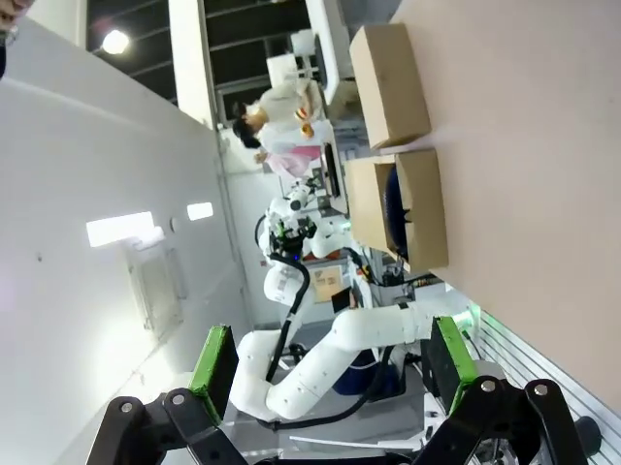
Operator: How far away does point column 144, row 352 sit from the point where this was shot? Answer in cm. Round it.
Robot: 236 centimetres
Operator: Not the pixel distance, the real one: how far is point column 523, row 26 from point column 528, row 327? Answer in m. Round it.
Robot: 0.38 metres
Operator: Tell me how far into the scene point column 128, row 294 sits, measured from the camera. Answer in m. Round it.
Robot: 2.36 metres
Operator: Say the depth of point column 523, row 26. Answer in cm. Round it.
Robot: 29 centimetres
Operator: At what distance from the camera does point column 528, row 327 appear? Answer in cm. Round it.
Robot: 41 centimetres
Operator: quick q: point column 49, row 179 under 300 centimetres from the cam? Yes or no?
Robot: yes
